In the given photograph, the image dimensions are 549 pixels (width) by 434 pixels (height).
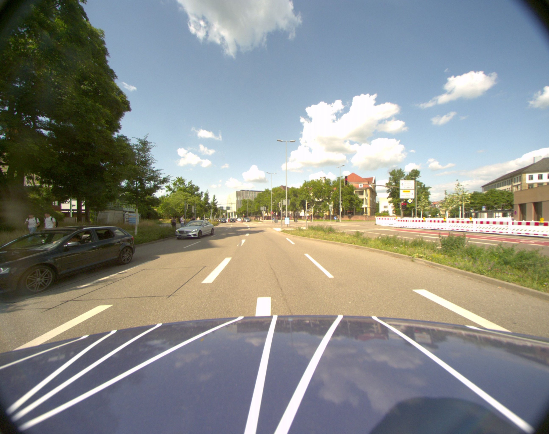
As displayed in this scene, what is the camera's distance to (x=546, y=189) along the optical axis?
20.4m

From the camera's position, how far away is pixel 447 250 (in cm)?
676

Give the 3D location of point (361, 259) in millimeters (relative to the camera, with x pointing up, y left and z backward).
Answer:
(-1471, -3105, -6955)

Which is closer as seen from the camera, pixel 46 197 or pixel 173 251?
pixel 173 251

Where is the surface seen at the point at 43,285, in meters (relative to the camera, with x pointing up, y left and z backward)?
(-1.51, 5.33, -4.42)

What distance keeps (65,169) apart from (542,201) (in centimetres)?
4358

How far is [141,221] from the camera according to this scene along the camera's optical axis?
94.3ft

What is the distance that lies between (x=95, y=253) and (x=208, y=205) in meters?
26.5

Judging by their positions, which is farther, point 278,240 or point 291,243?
point 278,240

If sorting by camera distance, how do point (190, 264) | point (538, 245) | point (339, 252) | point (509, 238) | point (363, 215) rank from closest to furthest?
point (190, 264) → point (339, 252) → point (538, 245) → point (509, 238) → point (363, 215)

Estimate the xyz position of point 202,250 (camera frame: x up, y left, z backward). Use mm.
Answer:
(-1660, 3831, -10154)

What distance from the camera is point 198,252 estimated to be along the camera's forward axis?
9702mm

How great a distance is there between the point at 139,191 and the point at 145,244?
3342mm

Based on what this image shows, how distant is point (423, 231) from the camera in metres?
18.2

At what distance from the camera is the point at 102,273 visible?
6.35 meters

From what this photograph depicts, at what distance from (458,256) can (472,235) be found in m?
12.7

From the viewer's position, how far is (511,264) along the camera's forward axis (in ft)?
16.1

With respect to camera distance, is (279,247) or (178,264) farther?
(279,247)

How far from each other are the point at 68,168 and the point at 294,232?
17228 millimetres

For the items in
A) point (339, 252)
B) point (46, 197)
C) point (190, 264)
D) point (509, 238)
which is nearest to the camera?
point (190, 264)

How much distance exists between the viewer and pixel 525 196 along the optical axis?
2367cm

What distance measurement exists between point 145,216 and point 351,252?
170 ft

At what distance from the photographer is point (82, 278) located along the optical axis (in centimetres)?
583
